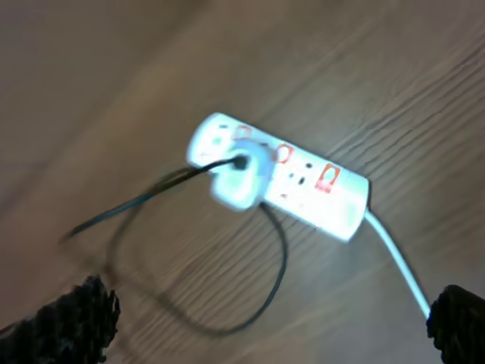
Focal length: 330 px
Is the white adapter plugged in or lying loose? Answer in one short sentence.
The white adapter is plugged into the power strip.
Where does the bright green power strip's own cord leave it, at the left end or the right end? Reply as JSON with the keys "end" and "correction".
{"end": "right", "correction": "The power strip is white, not bright green."}
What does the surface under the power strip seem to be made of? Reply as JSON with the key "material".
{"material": "wood"}
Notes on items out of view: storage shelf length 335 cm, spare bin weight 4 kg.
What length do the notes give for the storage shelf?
335 cm
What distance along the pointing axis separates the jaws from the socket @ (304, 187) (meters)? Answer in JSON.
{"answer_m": 0.234}
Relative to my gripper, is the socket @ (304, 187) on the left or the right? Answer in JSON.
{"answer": "right"}
